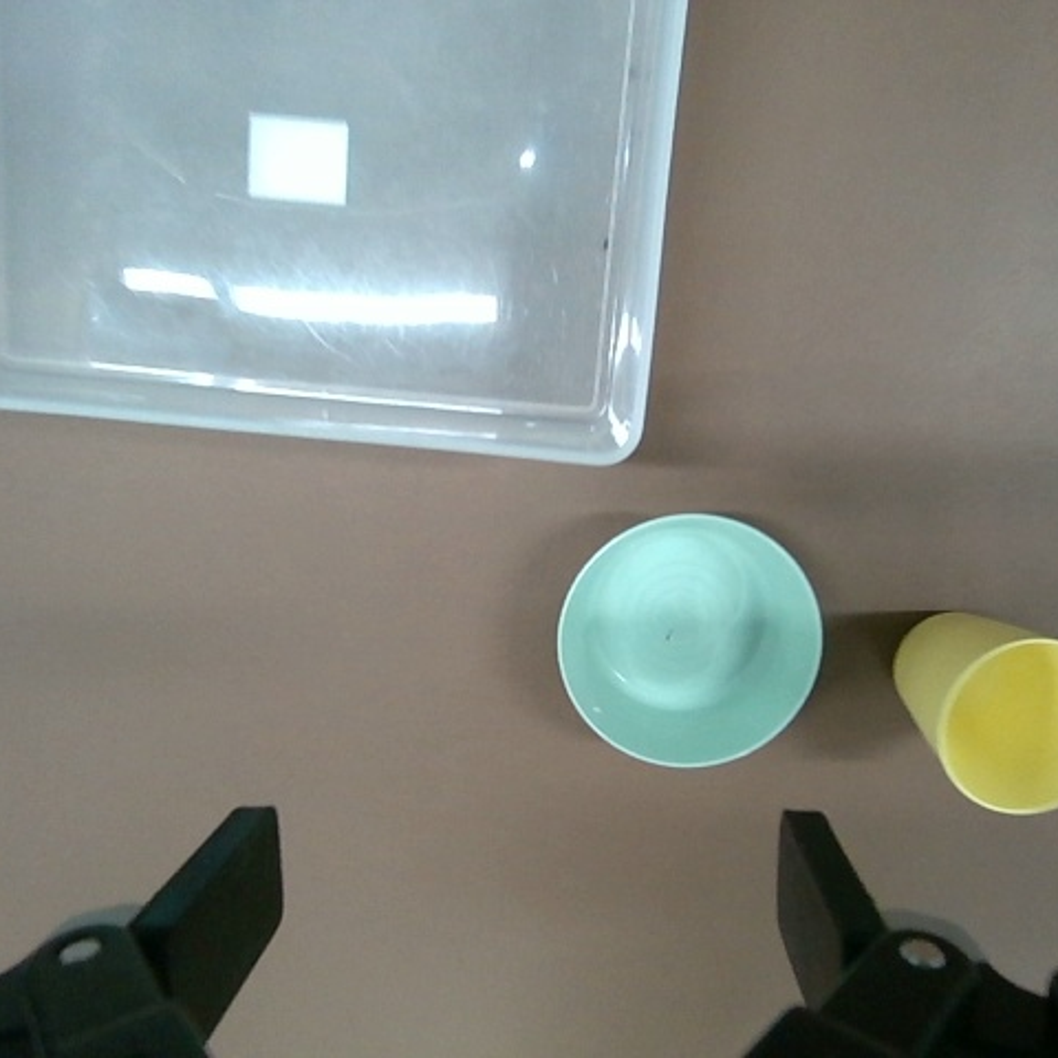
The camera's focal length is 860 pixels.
Distance between the mint-green bowl at column 691, row 638 and the cup at column 1019, row 710 please
Give it in cm. -> 16.1 cm
The mint-green bowl at column 691, row 638 — how wide is it in reality (cm)? -> 12.2 cm
